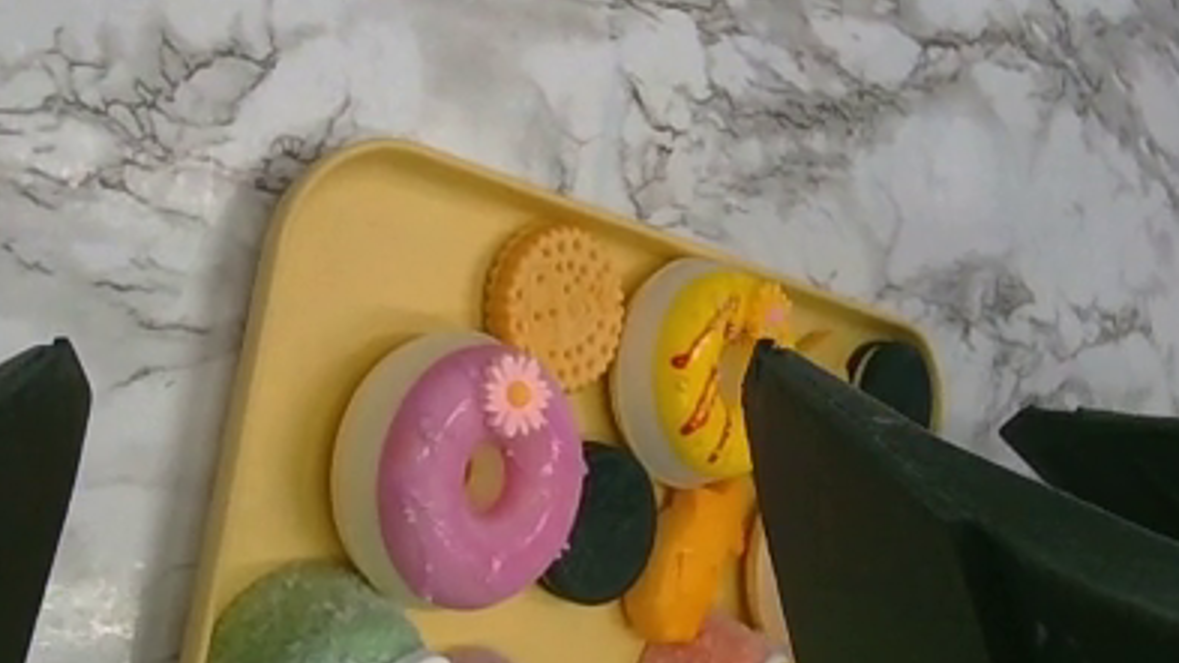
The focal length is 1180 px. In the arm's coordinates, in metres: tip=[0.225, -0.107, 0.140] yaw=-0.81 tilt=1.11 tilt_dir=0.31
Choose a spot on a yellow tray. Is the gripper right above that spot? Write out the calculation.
Yellow tray: at (382, 241)
Spot straight below the gripper: (31, 346)
Offset right in the image ≈ 0.088 m
Offset up in the image ≈ 0.024 m
Image right, in the arm's axes = (cos(yaw), sin(yaw)) = (cos(-0.81), sin(-0.81)) = (0.689, -0.724)
Image up, in the arm's axes = (-sin(yaw), cos(yaw)) = (0.724, 0.689)
Move = offset right × image right + offset up × image up = 0.088 × (0.689, -0.724) + 0.024 × (0.724, 0.689) = (0.078, -0.047) m
Target = tip + move = (0.225, -0.107) + (0.078, -0.047) = (0.303, -0.154) m
Distance to move = √(0.078² + (-0.047)²) = 0.091 m
Lined up (within 0.02 m)? 0.091 ≥ 0.02, so no
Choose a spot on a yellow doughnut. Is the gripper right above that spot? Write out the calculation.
Yellow doughnut: at (697, 316)
Spot straight below the gripper: (31, 346)
Offset right in the image ≈ 0.181 m
Offset up in the image ≈ 0.004 m
Image right, in the arm's axes = (cos(yaw), sin(yaw)) = (cos(-0.81), sin(-0.81)) = (0.689, -0.724)
Image up, in the arm's axes = (-sin(yaw), cos(yaw)) = (0.724, 0.689)
Move = offset right × image right + offset up × image up = 0.181 × (0.689, -0.724) + 0.004 × (0.724, 0.689) = (0.128, -0.128) m
Target = tip + move = (0.225, -0.107) + (0.128, -0.128) = (0.353, -0.235) m
Distance to move = √(0.128² + (-0.128)²) = 0.181 m
Lined up (within 0.02 m)? 0.181 ≥ 0.02, so no
